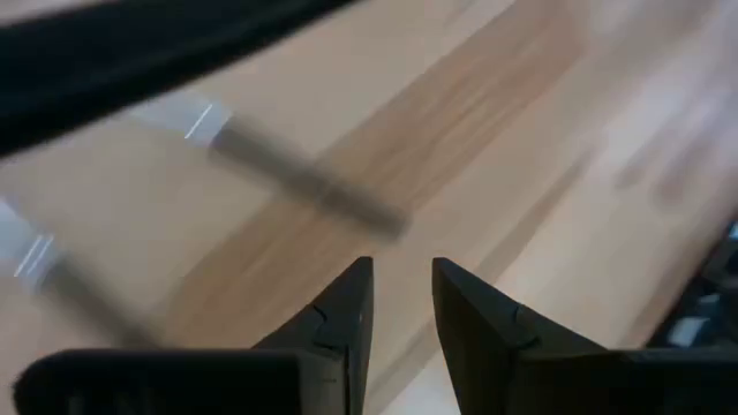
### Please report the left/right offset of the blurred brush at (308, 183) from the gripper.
3.6 centimetres to the left

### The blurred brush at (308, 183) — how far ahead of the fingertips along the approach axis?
5.0 centimetres

